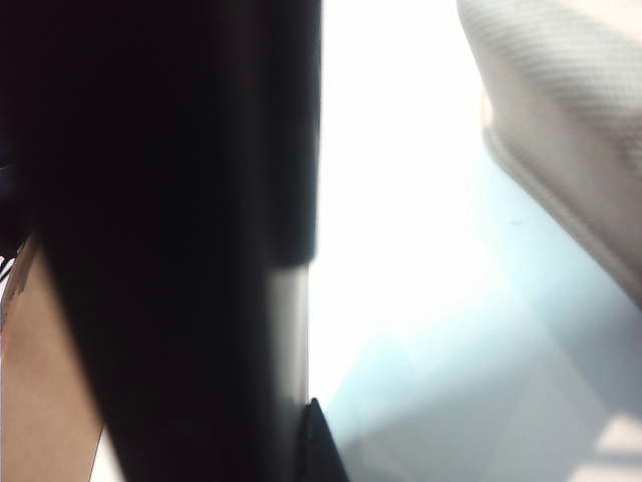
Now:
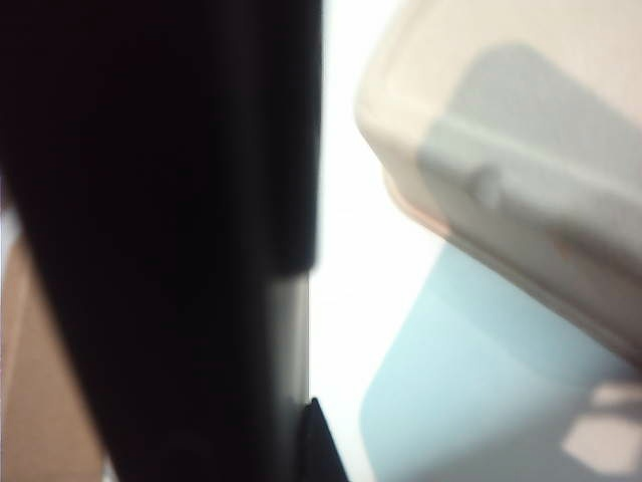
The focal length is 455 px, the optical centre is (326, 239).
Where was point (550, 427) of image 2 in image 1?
out of view
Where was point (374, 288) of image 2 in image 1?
[441, 245]
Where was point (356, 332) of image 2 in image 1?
[404, 293]
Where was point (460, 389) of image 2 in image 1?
[526, 410]
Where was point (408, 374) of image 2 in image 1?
[458, 366]
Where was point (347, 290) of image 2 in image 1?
[406, 238]
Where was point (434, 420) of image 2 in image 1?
[478, 436]
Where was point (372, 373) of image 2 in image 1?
[412, 349]
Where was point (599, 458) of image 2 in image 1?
out of view
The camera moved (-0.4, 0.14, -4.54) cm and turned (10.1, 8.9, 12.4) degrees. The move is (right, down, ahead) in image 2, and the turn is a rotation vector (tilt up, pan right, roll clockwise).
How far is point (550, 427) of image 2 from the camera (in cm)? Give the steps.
Match in image 1: out of view, so can't triangulate
Estimated depth ≈ 13.9 cm
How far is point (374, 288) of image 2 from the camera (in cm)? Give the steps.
Match in image 1: (441, 245)
Lens distortion: small
Without the rotation = (441, 245) rotated by (-10.1, -8.9, -12.4) degrees = (377, 307)
Parallax in y = 307 − 288 = 19 px
Pixels from centre = 307 − 239 = 68 px
Depth = (focal length × move down − pixels from centre × move ahead) / parallax = (455 × 0.14 − 68 × (-4.54)) / 19 = (63.7 − (-308.72)) / 19 = 372.42 / 19 = 19.6 cm
